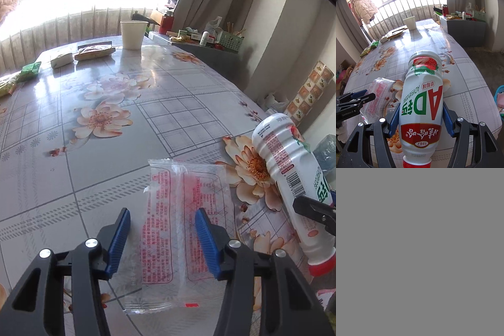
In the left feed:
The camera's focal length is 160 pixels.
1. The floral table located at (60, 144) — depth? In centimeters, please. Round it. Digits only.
15
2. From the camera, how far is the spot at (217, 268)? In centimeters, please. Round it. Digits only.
6
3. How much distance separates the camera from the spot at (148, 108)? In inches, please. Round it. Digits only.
8
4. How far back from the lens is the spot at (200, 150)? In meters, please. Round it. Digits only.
0.18
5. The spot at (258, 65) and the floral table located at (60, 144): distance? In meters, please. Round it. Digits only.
1.33
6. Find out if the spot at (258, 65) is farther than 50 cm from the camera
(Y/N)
Y.
